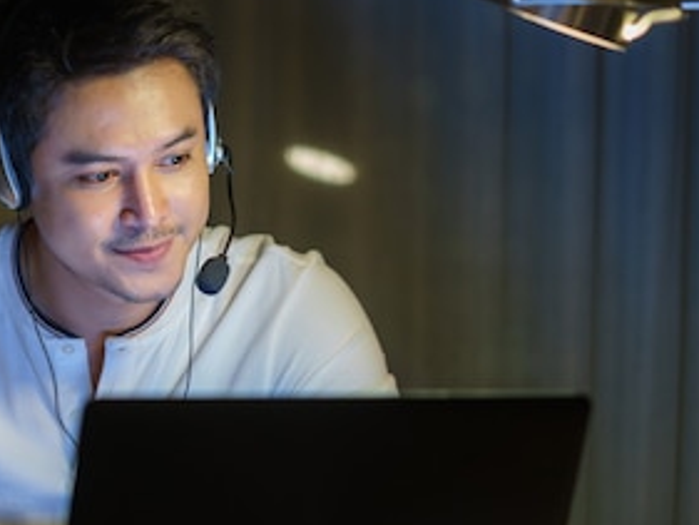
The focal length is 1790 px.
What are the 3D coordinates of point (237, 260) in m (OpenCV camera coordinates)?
(-0.14, 0.00, 2.25)

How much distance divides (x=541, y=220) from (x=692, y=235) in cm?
22

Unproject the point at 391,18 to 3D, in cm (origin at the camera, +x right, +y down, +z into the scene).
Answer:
(6, -35, 253)

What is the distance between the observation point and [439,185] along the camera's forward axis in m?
2.54

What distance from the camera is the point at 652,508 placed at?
8.48 ft

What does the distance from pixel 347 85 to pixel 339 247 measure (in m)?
0.23

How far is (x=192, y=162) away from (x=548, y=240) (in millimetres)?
691

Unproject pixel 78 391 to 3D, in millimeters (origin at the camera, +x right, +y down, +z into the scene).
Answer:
(-325, 155, 2142)

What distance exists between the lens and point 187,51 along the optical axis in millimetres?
2067

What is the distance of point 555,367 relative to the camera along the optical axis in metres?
2.56

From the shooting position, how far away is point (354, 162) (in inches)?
99.5

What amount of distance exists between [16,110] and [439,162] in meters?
0.72

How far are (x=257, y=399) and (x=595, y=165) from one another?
4.65 feet

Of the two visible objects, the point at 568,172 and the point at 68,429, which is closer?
the point at 68,429

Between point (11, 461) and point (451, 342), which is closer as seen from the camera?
point (11, 461)

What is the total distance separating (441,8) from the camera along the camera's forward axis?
8.32 ft

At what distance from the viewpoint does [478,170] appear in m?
2.54

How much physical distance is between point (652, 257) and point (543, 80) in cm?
29

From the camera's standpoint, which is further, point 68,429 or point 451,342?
point 451,342

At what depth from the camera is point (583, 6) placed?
5.44ft

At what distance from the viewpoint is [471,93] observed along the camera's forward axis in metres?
2.54
